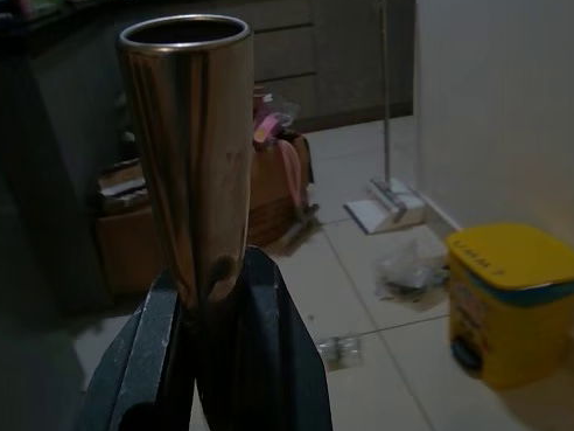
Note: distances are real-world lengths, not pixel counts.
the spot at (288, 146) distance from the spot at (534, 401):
35.2 inches
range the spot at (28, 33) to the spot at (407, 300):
44.0 inches
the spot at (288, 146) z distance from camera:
56.6 inches
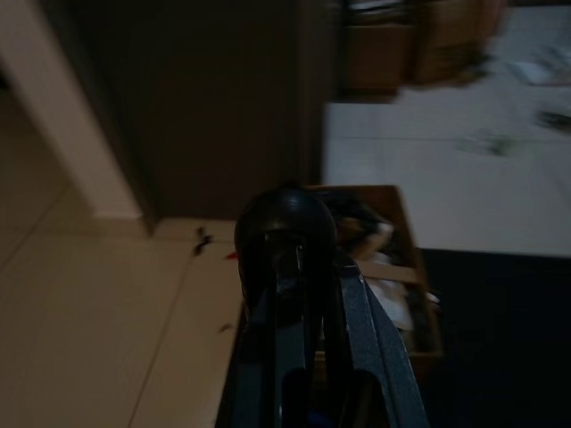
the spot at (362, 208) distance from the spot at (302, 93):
11.3 inches
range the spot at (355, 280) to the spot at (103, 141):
34.9 inches
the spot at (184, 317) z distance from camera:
34.8 inches
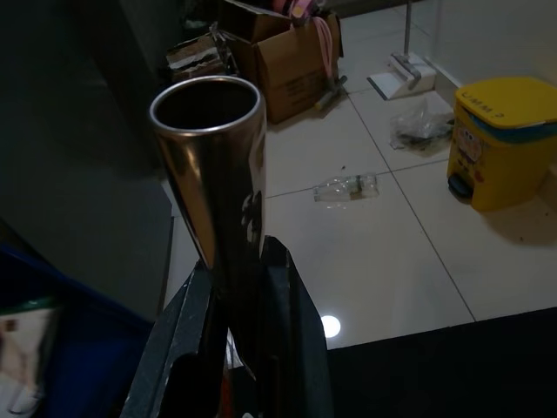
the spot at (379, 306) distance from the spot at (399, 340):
3.4 inches
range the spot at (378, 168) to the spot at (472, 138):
12.5 inches
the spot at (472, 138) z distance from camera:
34.2 inches
